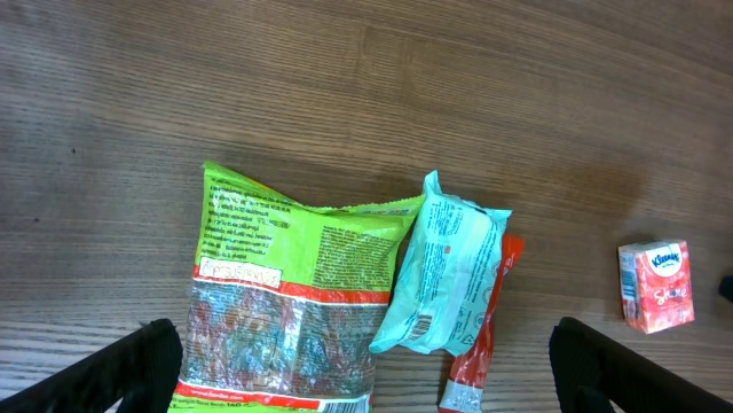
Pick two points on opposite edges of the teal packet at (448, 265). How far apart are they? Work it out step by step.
Physical span: about 10.9 cm
Endpoints: (420, 351), (470, 201)
Span in pixels = sqrt((470 - 420)^2 + (351 - 201)^2) = 158 px
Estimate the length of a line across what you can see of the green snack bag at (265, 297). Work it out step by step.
Physical span: about 12.2 cm
Endpoints: (193, 287), (384, 315)
Span in pixels = sqrt((384 - 193)^2 + (315 - 287)^2) = 193 px
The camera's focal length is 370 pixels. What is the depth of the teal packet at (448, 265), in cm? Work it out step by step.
Distance = focal length * physical span / span in pixels = 370 * 10.9 / 158 = 25.5 cm
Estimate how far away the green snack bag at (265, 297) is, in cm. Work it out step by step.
Distance = focal length * physical span / span in pixels = 370 * 12.2 / 193 = 23.4 cm
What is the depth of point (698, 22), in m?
0.349
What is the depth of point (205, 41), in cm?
23.7
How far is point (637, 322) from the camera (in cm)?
32.3
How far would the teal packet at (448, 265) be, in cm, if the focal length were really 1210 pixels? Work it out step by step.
Distance = focal length * physical span / span in pixels = 1210 * 10.9 / 158 = 83.5 cm
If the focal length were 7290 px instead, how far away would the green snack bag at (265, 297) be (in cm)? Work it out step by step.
Distance = focal length * physical span / span in pixels = 7290 * 12.2 / 193 = 460.8 cm
